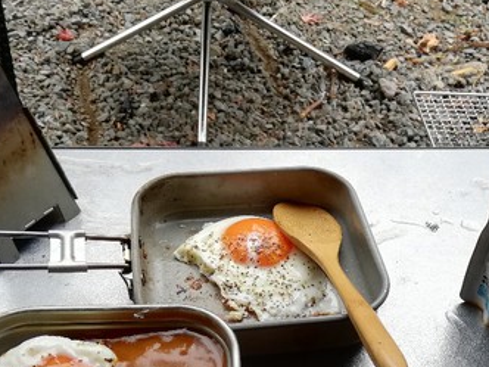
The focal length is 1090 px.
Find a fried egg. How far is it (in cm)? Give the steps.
Position in the image: (258, 270)
Edges: (189, 238), (339, 311)
Span in the image = √((339 − 189)² + (311 − 238)²) = 167 px
Physical span ≈ 8.9 cm
Depth = focal length × physical span / span in the image = 1090 × 8.9 / 167 = 58.1 cm
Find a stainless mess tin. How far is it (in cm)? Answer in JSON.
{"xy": [181, 220], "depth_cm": 60.7}
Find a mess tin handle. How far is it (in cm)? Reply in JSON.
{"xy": [55, 264], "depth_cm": 53.2}
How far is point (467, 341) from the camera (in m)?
0.558
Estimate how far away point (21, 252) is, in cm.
58.3
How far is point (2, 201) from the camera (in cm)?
56.5
